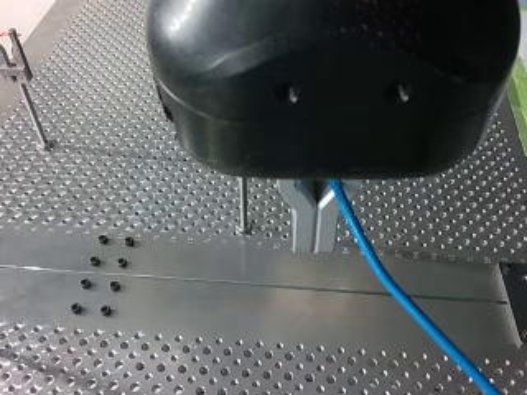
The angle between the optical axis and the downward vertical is 44°.
